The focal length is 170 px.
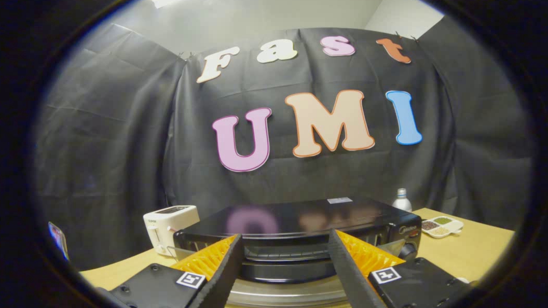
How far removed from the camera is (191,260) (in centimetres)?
8.2

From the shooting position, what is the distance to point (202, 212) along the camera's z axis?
0.758m

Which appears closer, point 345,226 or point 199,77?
point 345,226

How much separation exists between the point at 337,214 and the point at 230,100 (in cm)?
77.9

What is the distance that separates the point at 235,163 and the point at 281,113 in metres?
0.315

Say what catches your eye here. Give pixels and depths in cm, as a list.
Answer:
- metal bottle (402,200): 35.2 cm
- white pop-up toaster (166,227): 37.4 cm

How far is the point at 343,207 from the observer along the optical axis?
26.2 centimetres

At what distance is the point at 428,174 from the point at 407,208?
41.6cm

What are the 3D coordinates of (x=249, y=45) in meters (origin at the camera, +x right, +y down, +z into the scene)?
(-0.179, -0.825, 0.891)

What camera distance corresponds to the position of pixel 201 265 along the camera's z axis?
0.077 metres

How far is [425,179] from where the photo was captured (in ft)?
1.779

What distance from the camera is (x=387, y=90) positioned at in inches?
24.62

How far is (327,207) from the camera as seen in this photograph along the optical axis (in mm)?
278

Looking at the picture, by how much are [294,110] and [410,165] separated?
1.923 feet

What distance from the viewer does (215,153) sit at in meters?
0.779

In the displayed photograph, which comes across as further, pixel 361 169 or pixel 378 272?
pixel 361 169

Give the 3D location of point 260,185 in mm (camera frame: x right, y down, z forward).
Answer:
(-59, 150, 700)

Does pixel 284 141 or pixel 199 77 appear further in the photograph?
pixel 199 77
